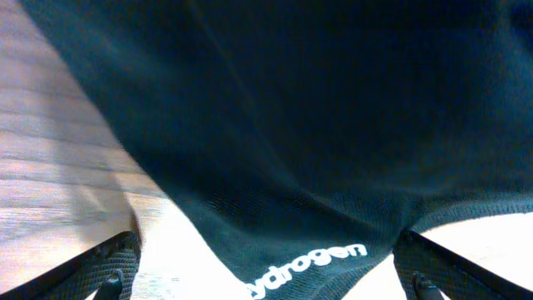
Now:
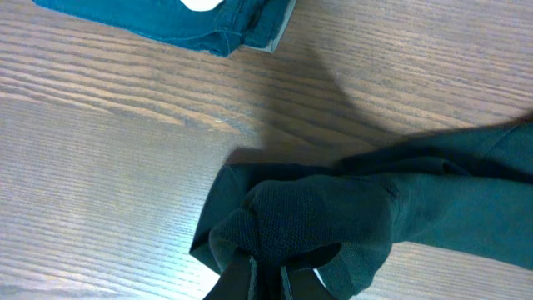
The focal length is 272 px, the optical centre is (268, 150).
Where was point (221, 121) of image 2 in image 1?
out of view
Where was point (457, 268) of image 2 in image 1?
out of view
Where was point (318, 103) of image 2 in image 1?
out of view
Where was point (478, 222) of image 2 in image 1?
out of view
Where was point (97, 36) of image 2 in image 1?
out of view
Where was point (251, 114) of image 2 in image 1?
out of view
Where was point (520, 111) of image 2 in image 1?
out of view
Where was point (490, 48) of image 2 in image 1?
out of view
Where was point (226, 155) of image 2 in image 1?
out of view
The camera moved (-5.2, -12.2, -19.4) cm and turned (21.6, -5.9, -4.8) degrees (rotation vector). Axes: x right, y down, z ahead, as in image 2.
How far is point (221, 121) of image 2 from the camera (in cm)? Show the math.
Match in image 1: out of view, so can't triangulate
Depth by eye ≈ 28.4 cm
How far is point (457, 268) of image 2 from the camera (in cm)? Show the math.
Match in image 1: out of view, so can't triangulate
Depth by eye ≈ 28.1 cm
